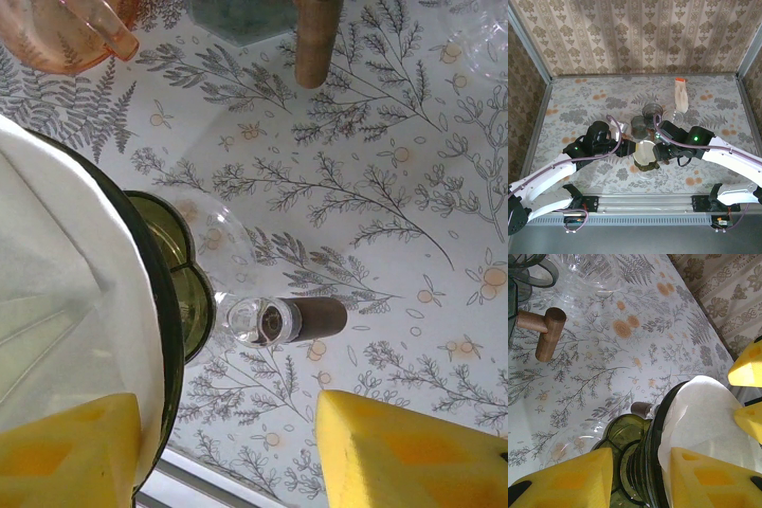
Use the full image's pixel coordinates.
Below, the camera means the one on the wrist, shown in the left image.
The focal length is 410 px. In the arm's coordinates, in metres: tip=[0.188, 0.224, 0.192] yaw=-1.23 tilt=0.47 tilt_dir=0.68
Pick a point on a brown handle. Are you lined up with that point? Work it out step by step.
Brown handle: at (305, 317)
Spot straight below the gripper: (256, 342)
Gap right in the picture ~ 0.020 m
Gap up in the picture ~ 0.007 m
Picture right, in the arm's axes = (cos(yaw), sin(yaw)) = (cos(-1.23), sin(-1.23)) = (0.334, -0.942)
Picture up, in the arm's axes = (-sin(yaw), cos(yaw)) = (0.942, 0.334)
Move = gap right * picture right + gap up * picture up = 0.020 * (0.334, -0.942) + 0.007 * (0.942, 0.334) = (0.013, -0.017) m
Target = tip + move = (0.188, 0.224) + (0.013, -0.017) = (0.201, 0.207) m
Distance to move = sqrt(0.013**2 + (-0.017)**2) = 0.021 m
Lined up (within 0.02 m)? 0.021 >= 0.02, so no
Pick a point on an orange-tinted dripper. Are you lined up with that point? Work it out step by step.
Orange-tinted dripper: at (60, 31)
Spot straight below the gripper: (256, 342)
Gap right in the picture ~ -0.141 m
Gap up in the picture ~ 0.193 m
Picture right, in the arm's axes = (cos(yaw), sin(yaw)) = (cos(-1.23), sin(-1.23)) = (0.334, -0.942)
Picture up, in the arm's axes = (-sin(yaw), cos(yaw)) = (0.942, 0.334)
Move = gap right * picture right + gap up * picture up = -0.141 * (0.334, -0.942) + 0.193 * (0.942, 0.334) = (0.135, 0.197) m
Target = tip + move = (0.188, 0.224) + (0.135, 0.197) = (0.323, 0.421) m
Distance to move = sqrt(0.135**2 + 0.197**2) = 0.239 m
Lined up (within 0.02 m)? 0.239 >= 0.02, so no
